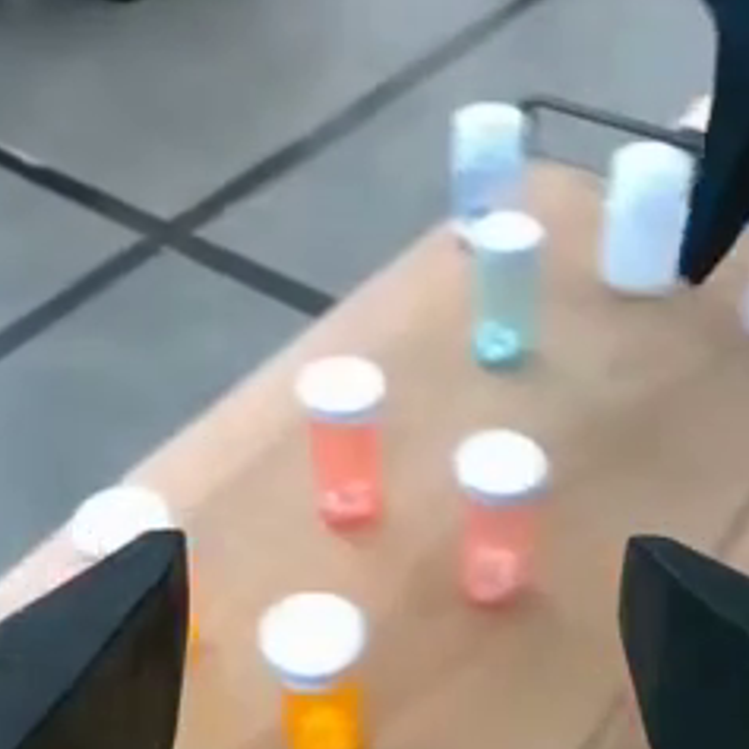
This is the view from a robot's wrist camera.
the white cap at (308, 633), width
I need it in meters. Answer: 0.028 meters wide.
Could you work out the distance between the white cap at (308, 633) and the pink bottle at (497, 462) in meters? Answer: They're about 0.082 meters apart.
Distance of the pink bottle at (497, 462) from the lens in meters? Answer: Somewhere near 0.311 meters.
